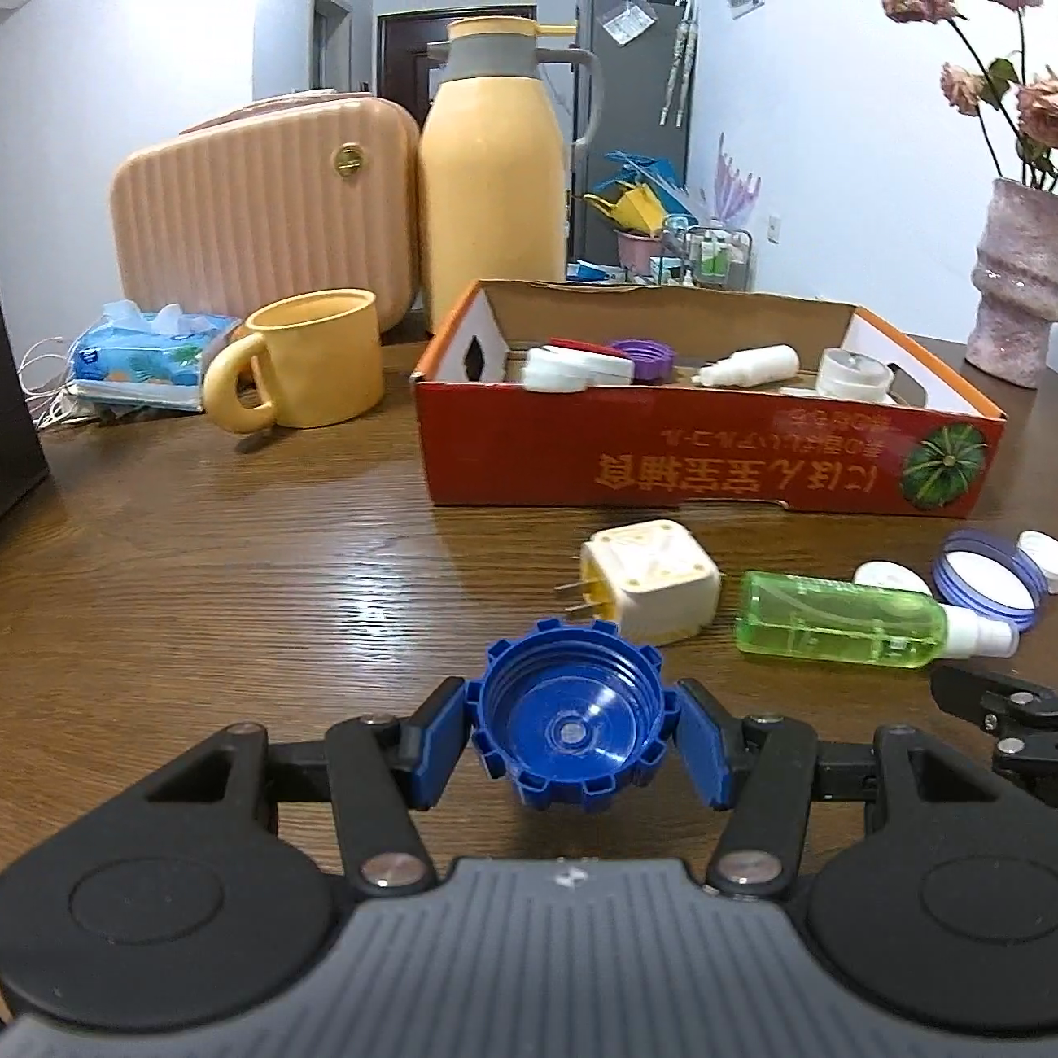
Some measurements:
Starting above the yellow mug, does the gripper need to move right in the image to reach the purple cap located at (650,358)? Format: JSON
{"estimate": "yes"}
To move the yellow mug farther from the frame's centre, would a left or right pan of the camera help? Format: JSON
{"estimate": "right"}
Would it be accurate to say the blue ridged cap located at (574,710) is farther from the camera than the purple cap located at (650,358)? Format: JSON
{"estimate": "no"}
